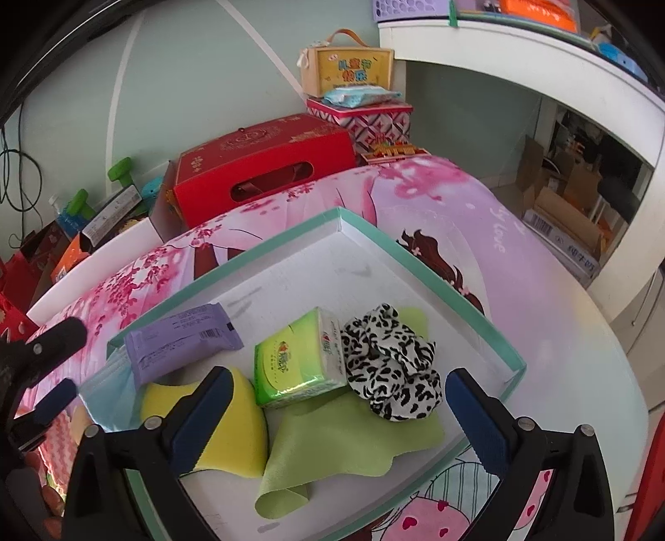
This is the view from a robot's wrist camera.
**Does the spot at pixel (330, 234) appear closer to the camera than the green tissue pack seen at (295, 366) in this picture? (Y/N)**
N

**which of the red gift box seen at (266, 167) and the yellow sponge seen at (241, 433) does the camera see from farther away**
The red gift box

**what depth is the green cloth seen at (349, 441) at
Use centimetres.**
12.8 cm

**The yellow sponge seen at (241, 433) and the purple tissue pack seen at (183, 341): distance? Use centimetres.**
9.3 cm

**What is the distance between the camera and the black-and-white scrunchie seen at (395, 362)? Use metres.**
0.141 m

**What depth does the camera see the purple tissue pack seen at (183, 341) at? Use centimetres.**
17.7 cm

